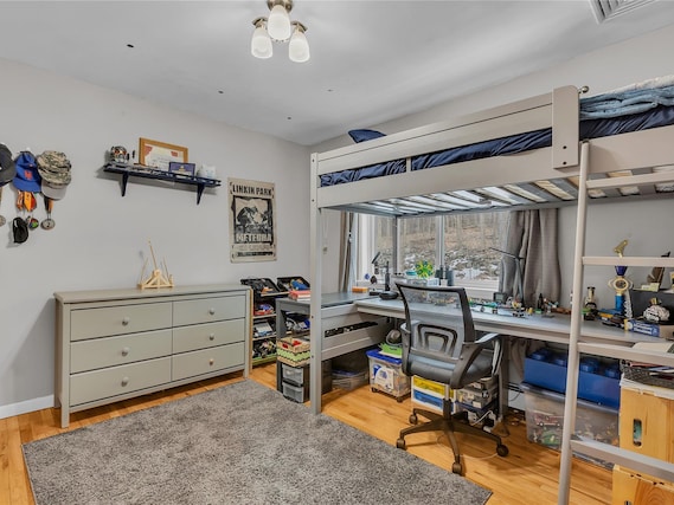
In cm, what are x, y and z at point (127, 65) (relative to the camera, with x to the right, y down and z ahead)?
(-158, -141, 262)

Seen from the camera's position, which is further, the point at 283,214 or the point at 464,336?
the point at 283,214

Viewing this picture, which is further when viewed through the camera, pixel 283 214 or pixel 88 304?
pixel 283 214

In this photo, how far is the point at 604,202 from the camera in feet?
7.64

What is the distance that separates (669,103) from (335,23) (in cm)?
172

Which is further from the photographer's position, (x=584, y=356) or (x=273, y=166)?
(x=273, y=166)

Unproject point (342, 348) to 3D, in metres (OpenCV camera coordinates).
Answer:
(0.05, 0.80, 2.88)

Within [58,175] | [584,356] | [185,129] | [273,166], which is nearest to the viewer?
[584,356]

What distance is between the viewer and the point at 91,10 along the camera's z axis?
2031mm

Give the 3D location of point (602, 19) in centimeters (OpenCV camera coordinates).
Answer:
(156, -137, 202)

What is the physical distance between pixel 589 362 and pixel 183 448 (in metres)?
2.59

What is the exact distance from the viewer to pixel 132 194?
124 inches

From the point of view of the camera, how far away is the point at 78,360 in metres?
2.46

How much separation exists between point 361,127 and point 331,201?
5.58 ft

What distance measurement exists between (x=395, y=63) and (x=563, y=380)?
2.44 meters

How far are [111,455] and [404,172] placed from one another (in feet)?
7.92

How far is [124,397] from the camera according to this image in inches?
105

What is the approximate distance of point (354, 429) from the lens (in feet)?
7.75

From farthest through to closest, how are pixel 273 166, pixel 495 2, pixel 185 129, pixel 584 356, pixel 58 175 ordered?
pixel 273 166, pixel 185 129, pixel 58 175, pixel 584 356, pixel 495 2

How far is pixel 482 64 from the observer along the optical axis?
253 cm

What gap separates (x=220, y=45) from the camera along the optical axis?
236cm

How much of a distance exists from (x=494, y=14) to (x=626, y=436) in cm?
228

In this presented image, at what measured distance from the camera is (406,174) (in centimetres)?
203
